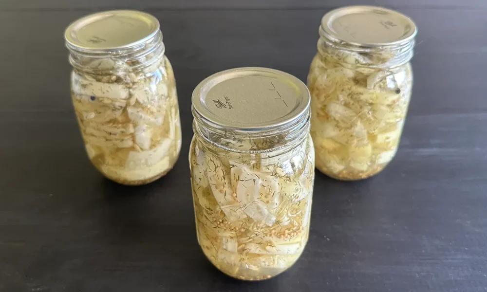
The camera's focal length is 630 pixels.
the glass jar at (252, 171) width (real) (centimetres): 7.6
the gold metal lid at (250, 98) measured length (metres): 0.074
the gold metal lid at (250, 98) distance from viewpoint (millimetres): 392
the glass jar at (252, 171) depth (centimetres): 38.2
